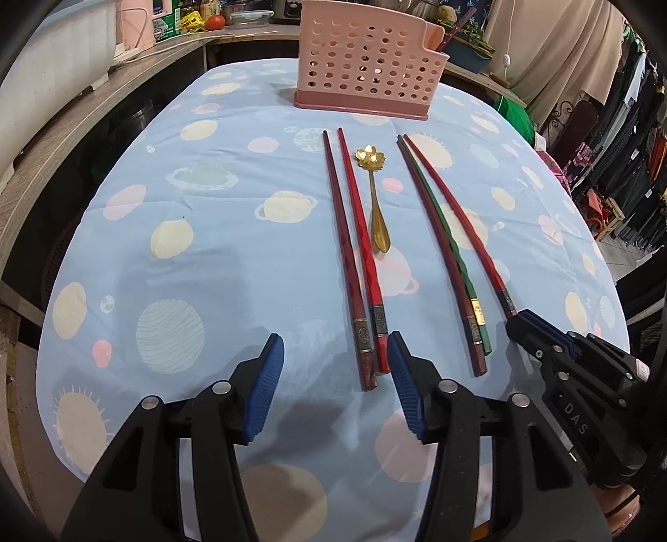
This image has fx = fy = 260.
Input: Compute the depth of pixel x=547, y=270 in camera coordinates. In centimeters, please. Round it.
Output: Close to 19 cm.
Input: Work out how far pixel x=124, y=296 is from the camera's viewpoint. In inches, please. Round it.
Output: About 5 in.
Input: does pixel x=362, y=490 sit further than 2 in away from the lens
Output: Yes.
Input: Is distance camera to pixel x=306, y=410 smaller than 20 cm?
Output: Yes.
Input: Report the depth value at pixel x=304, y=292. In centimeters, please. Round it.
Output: Depth: 15 cm.
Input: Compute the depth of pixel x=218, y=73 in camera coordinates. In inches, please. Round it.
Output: Estimated at 13 in.
